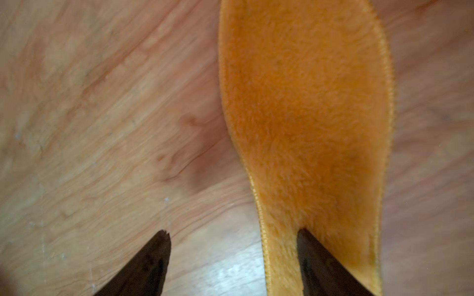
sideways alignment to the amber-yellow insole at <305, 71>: right 36 mm
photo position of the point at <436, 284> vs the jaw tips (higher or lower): lower
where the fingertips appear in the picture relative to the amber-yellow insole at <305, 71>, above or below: below
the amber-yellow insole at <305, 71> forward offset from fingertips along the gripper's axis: 27 mm
